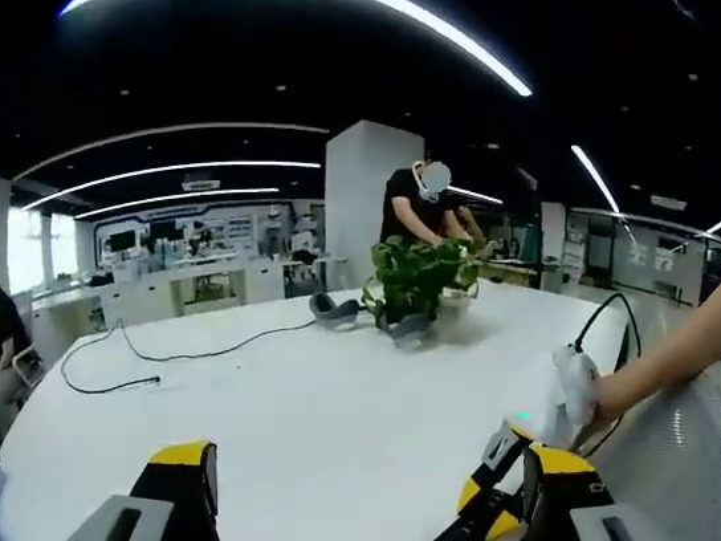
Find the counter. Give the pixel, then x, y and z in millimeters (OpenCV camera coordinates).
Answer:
[293, 419], at (-109, 232, 390)

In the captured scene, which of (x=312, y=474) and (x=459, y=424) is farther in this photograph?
(x=459, y=424)

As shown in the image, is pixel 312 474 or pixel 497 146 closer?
pixel 312 474

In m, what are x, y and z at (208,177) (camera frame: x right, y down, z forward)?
(-2.849, -1.855, 4.552)

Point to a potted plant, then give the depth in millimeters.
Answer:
(419, 280), 730 millimeters

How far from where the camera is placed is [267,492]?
0.238m

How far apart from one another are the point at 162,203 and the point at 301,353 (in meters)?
5.205

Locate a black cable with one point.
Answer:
(187, 356)

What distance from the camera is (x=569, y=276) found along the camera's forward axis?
175.63 inches

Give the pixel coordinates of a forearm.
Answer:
(691, 346)

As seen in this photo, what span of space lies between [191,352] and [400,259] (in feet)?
2.068

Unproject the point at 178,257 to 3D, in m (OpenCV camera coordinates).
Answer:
(-3.328, -0.349, 4.360)

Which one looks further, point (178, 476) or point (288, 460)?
point (288, 460)

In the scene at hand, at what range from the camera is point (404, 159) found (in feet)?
10.880

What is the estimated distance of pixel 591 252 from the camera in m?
4.086

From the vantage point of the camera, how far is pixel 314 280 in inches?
127.72

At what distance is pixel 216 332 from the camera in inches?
31.04

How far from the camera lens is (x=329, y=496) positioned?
240 millimetres

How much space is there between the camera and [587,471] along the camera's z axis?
52mm

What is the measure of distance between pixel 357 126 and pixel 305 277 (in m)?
1.935

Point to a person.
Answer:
(419, 207)

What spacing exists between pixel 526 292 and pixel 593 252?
4.536m
